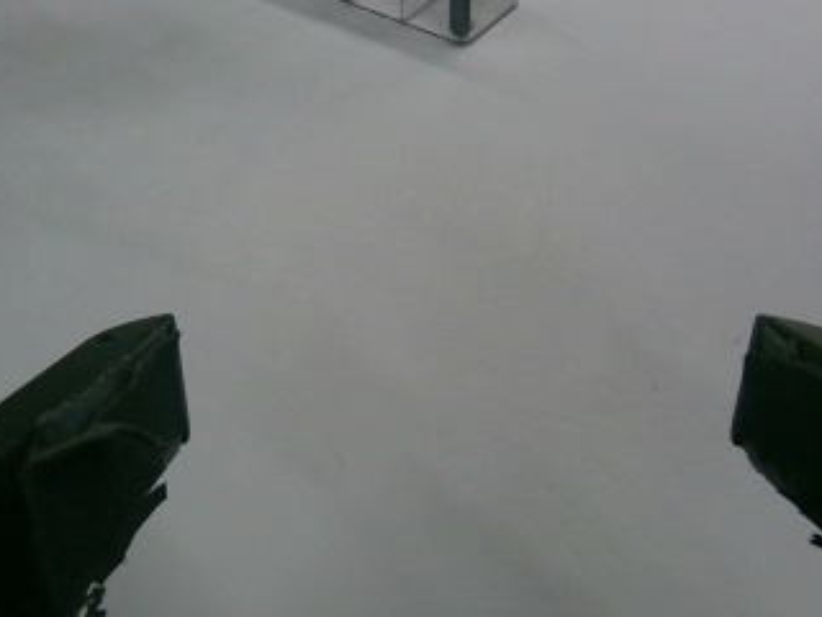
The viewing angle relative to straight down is 34 degrees.
